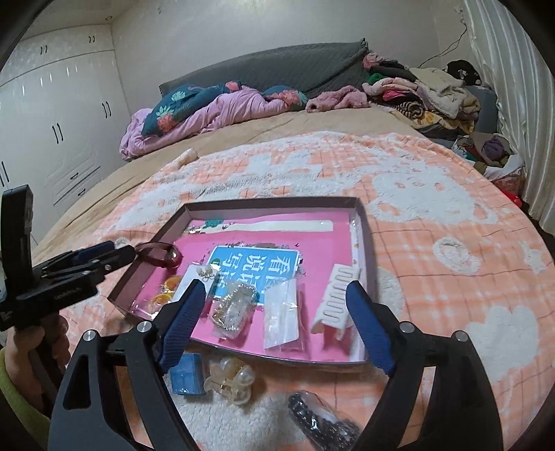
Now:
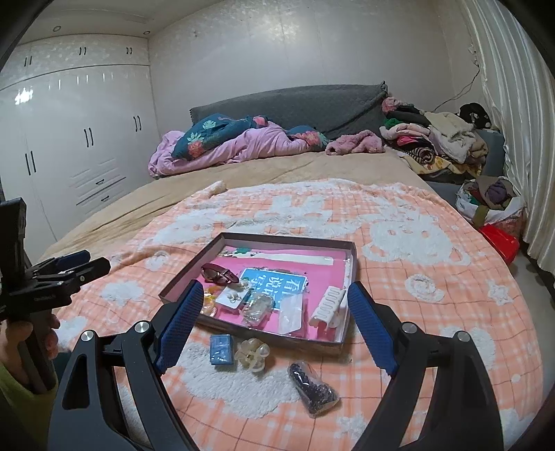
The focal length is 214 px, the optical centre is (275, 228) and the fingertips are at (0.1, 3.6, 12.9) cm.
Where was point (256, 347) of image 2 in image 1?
[234, 373]
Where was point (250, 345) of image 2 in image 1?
[224, 370]
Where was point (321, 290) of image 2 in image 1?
[322, 270]
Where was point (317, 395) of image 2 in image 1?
[334, 440]
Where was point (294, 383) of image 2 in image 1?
[298, 423]
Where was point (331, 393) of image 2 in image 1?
[354, 433]
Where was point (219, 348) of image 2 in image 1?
[182, 373]
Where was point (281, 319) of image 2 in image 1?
[268, 321]
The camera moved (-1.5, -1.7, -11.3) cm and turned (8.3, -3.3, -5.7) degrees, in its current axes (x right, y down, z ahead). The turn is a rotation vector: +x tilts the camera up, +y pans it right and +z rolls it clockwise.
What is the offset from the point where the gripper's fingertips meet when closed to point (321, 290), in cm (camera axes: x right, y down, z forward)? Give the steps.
Same point in image 1: (322, 270)
Lens distortion: too large to triangulate
Depth by eye: about 34.4 cm
Right of the camera: about 7.6 cm
Down from the camera: about 10.5 cm
From the fingertips = (right, down, depth) - fingertips = (7.6, 10.5, 34.4) - (0.1, 3.6, 12.9) = (7.5, 6.9, 21.5) cm
Between the fingers? no
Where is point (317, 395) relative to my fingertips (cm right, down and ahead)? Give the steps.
Same point in image 1: (334, 440)
Lens distortion: too large to triangulate
Depth by eye: about 17.7 cm
Right of the camera: about 4.6 cm
Down from the camera: about 18.3 cm
From the fingertips = (right, down, depth) - fingertips = (4.6, 18.3, 17.7) - (0.1, 3.6, 12.9) = (4.5, 14.7, 4.8) cm
Between the fingers? no
